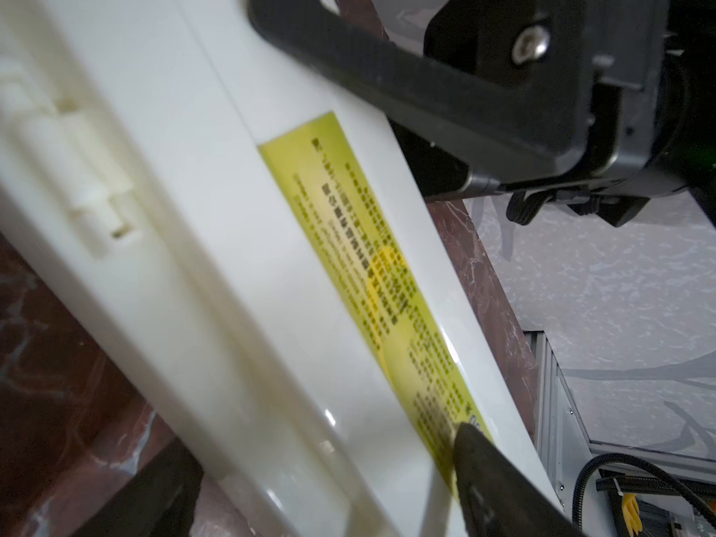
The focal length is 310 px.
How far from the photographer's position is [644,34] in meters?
0.08

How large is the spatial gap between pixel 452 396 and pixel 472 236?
0.32 metres

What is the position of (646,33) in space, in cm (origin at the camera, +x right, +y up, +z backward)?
(6.8, 5.2, -8.1)

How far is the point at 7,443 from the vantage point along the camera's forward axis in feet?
0.26

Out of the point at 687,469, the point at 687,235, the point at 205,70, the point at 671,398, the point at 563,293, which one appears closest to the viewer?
the point at 205,70

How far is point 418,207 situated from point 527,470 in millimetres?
109

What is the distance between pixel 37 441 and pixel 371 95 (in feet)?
0.44

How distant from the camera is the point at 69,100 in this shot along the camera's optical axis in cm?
5.0

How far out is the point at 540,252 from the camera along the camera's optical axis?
0.48 metres

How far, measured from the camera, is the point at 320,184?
74mm

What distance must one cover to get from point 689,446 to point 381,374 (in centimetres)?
77.4

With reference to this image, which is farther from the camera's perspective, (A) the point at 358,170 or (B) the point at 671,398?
(B) the point at 671,398

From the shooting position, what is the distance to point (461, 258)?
358mm

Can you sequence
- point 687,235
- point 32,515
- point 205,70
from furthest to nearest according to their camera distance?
point 687,235 > point 32,515 > point 205,70

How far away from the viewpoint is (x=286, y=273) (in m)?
0.07

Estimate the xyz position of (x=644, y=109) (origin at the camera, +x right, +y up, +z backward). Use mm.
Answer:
(71, 37, -85)

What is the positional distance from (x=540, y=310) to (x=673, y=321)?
148 mm

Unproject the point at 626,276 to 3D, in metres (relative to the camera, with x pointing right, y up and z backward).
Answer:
(0.353, -0.009, -0.451)

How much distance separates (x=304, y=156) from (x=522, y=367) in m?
0.46

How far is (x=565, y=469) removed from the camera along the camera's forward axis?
0.49 meters

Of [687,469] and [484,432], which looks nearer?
[484,432]

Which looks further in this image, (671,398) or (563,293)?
(671,398)

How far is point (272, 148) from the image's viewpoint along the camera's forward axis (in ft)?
0.22
